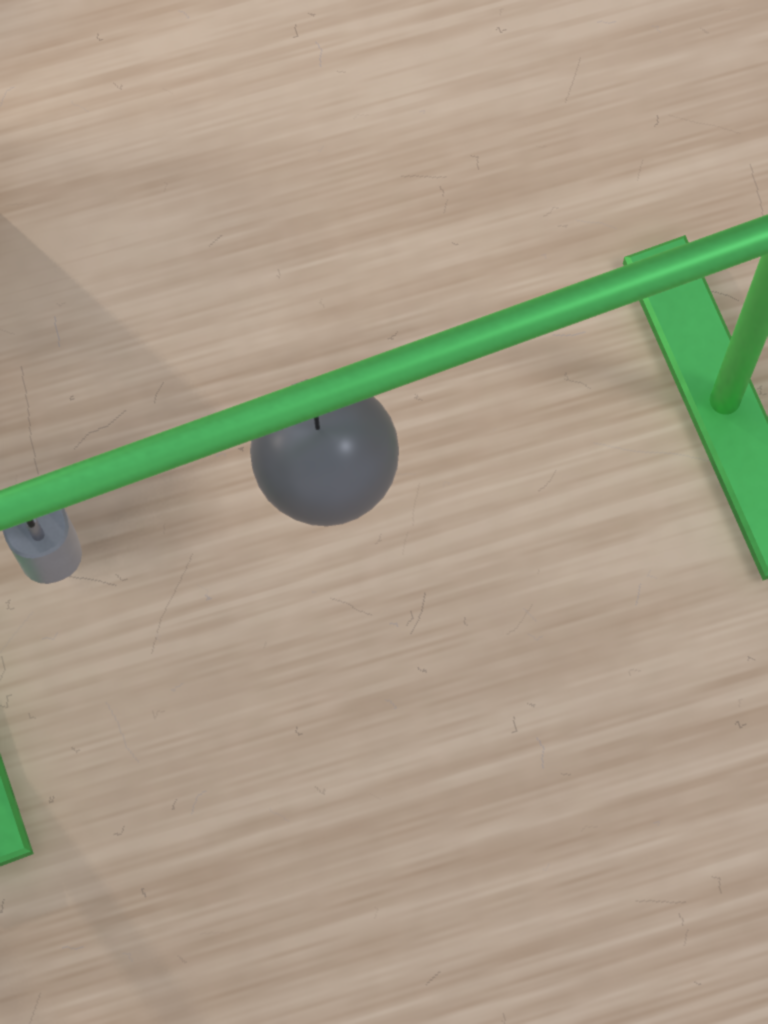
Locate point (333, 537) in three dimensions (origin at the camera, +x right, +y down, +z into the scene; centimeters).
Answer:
(-2.2, 1.1, 100.1)

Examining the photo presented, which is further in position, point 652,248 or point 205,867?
point 652,248

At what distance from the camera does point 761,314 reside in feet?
2.91

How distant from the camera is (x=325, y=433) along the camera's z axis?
838 millimetres

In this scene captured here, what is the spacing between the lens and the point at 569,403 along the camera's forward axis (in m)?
1.02

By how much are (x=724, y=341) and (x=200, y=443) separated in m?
0.31

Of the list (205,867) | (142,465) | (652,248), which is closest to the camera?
(142,465)

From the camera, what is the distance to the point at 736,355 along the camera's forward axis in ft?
3.07

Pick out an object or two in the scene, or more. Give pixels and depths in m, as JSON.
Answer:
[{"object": "plug", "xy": [46, 547], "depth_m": 0.836}]

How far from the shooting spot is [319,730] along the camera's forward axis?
0.98 m

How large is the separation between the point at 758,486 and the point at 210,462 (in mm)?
242

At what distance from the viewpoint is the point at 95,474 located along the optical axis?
0.79 metres

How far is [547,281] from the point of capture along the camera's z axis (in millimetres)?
1034

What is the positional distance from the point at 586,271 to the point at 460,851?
27.1cm

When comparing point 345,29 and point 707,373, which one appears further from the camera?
point 345,29

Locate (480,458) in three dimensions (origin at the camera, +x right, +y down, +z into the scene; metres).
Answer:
(0.043, -0.024, 1.010)

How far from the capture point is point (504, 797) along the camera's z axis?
3.171 ft

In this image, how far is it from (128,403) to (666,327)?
0.799ft
